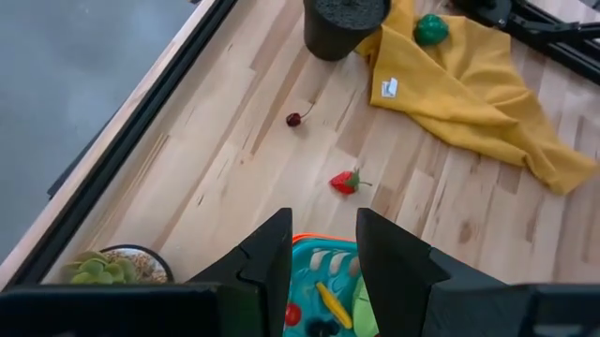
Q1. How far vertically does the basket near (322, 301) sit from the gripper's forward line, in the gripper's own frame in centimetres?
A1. I'd say 23.4 centimeters down.

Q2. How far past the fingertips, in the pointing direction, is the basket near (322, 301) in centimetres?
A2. The basket near (322, 301): 21.1 centimeters.

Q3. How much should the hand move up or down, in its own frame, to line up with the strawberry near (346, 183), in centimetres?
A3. It's 9.9 centimeters down.

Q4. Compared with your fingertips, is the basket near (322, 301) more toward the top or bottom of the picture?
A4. The basket near (322, 301) is nearer the bottom of the picture than the fingertips.

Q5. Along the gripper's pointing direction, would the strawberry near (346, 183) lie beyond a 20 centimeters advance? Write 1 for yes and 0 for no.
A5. 1

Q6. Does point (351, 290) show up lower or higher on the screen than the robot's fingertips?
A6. Point (351, 290) is lower in the shot.

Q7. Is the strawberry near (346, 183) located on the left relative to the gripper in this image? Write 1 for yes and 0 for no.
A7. 0

